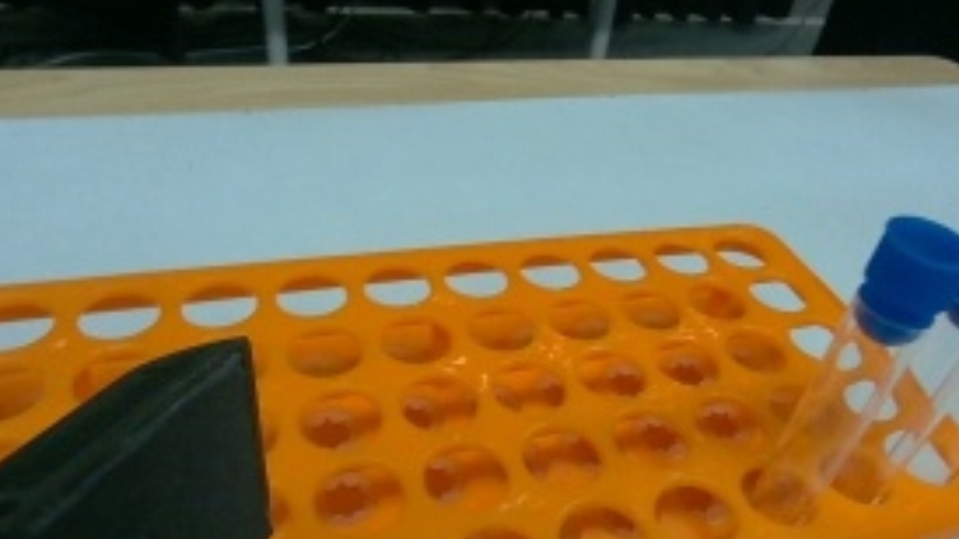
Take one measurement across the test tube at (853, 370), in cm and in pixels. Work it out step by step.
Actual size ≈ 1.4 cm
Edge pixels: (823, 354), (888, 388)
Apparent size = √((888 - 823)² + (388 - 354)²) = 73 px
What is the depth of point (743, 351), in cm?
22.0
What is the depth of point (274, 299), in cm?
19.7
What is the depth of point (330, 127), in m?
0.364
